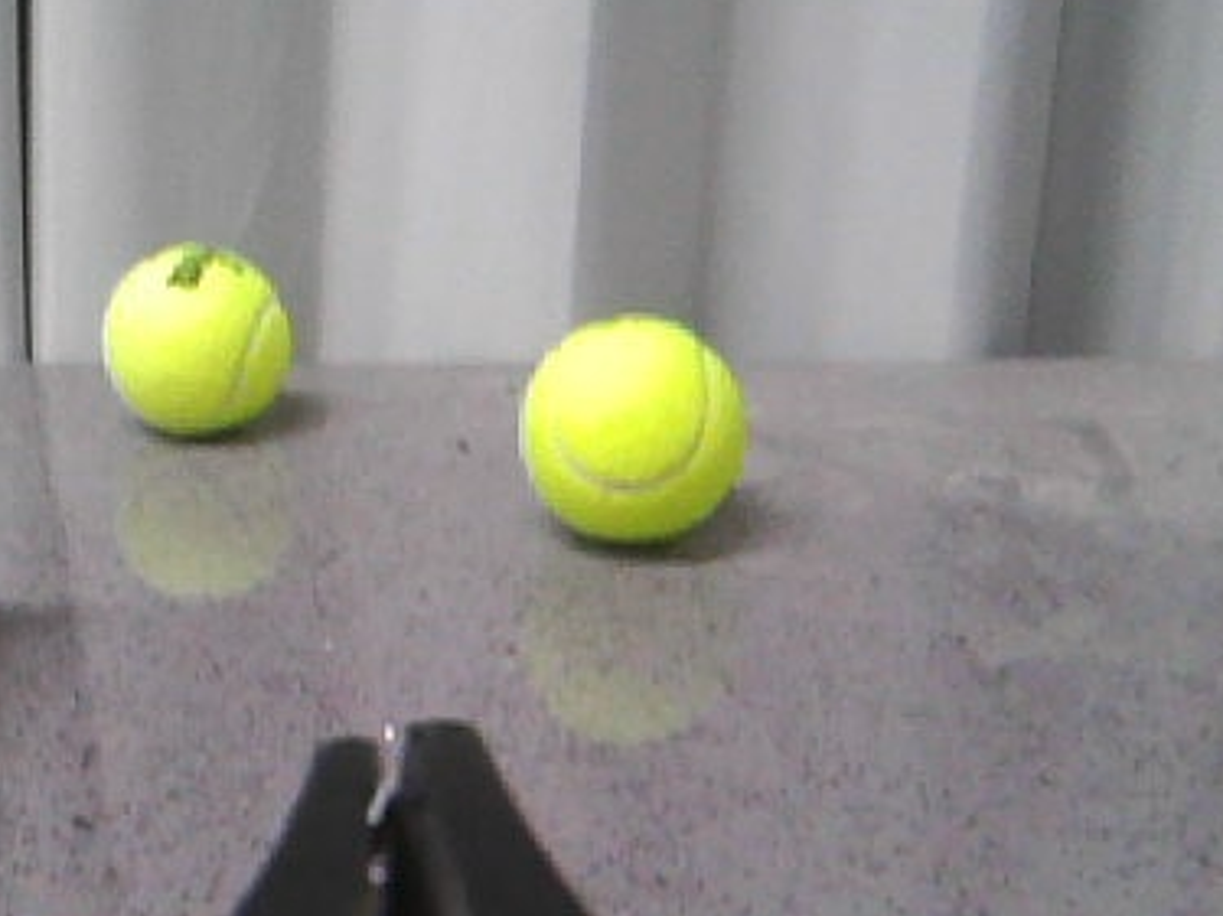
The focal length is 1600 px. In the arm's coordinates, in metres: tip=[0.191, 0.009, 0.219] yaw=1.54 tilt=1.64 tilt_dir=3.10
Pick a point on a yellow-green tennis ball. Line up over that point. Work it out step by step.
Yellow-green tennis ball: pixel (634, 409)
Going straight down, the gripper lands: below the image
Error right in the image ~ 0.056 m
Error up in the image ~ 0.330 m
Image right, in the arm's axes = (cos(yaw), sin(yaw)) = (cos(1.54), sin(1.54)) = (0.031, 1.000)
Image up, in the arm's axes = (-sin(yaw), cos(yaw)) = (-1.000, 0.031)
Move = error right * image right + error up * image up = 0.056 * (0.031, 1.000) + 0.330 * (-1.000, 0.031) = (-0.328, 0.066) m
Goal = tip + move = (0.191, 0.009) + (-0.328, 0.066) = (-0.137, 0.075) m
Distance to move = sqrt((-0.328)**2 + 0.066**2) = 0.335 m
Lined up already (within 0.02 m)? 0.335 >= 0.02, so no
